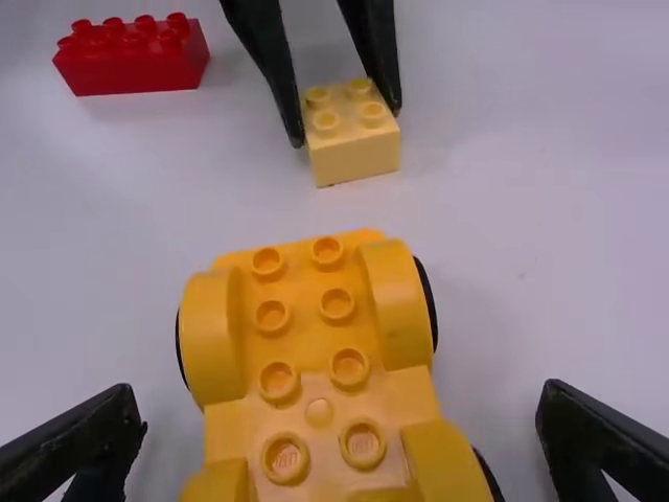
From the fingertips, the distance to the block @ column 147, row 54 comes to 17.7 cm.
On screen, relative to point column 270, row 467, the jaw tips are higher.
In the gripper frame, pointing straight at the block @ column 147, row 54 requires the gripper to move up.
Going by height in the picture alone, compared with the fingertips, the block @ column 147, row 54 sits higher.
